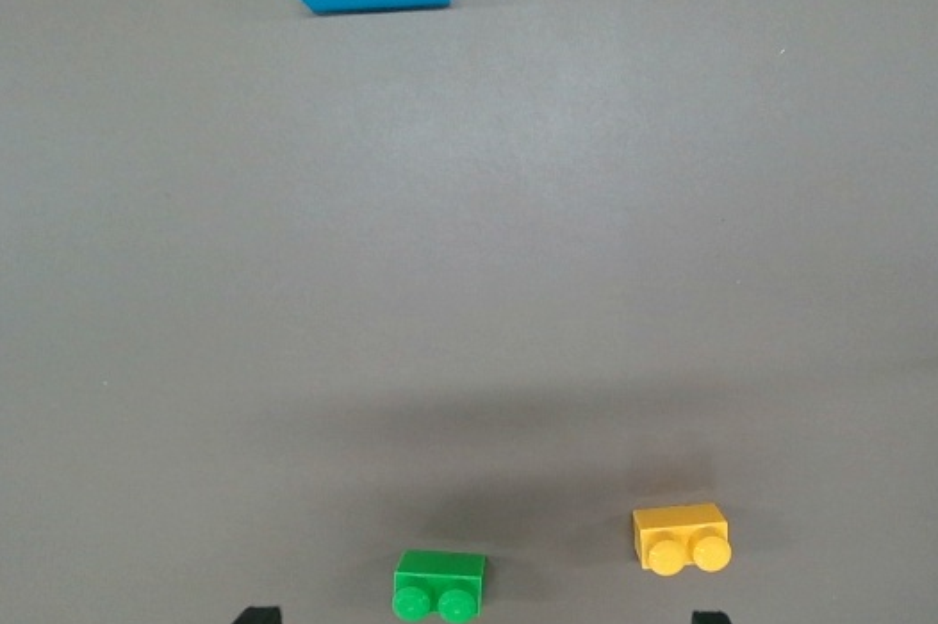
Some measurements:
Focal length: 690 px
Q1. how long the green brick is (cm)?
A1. 6.5

